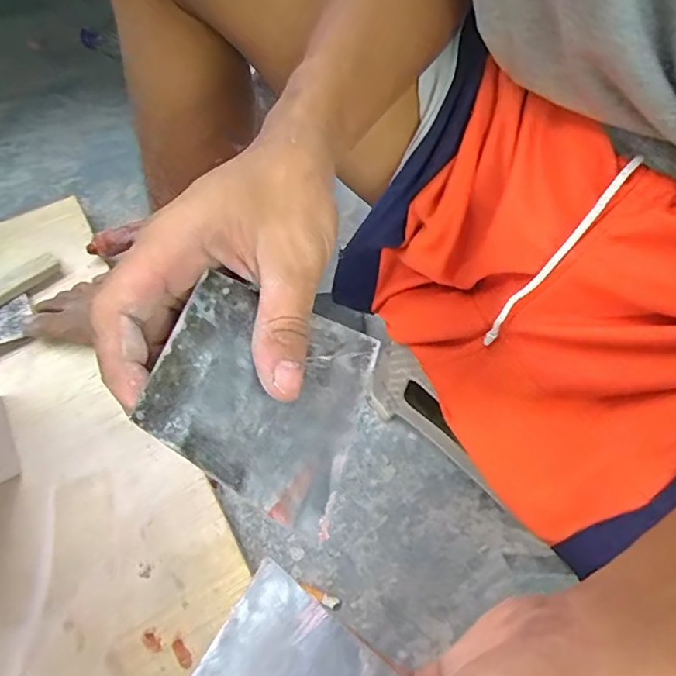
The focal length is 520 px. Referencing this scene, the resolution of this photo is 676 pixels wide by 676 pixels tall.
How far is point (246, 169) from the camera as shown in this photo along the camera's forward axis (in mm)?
233

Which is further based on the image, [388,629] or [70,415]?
[70,415]

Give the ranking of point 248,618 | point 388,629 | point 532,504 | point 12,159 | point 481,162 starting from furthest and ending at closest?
point 12,159, point 388,629, point 532,504, point 481,162, point 248,618

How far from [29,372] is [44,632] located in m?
0.293

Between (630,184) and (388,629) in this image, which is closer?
(630,184)

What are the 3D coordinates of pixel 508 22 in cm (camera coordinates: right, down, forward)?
(9.2, -17.0, 28.1)

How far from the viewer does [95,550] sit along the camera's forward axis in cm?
50.8

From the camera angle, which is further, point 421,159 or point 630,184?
point 421,159

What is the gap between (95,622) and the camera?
1.560 feet

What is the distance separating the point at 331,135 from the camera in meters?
0.262

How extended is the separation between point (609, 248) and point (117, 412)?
1.675 feet

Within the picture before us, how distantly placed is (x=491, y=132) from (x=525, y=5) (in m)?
0.090

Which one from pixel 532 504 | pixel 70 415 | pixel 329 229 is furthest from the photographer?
pixel 70 415

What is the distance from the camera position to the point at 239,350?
9.16 inches

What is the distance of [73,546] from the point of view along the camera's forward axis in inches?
20.09

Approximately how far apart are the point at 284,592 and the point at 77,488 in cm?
41.0

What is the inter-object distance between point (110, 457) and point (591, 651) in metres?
0.499

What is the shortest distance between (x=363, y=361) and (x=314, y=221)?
79mm

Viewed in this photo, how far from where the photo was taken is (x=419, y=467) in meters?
0.583

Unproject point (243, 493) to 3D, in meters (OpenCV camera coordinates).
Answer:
(-0.039, 0.065, 0.217)

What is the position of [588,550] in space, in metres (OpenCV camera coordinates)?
(0.198, 0.168, 0.414)

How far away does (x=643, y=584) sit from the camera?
0.201 meters

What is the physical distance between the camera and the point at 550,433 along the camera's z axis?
0.392 meters
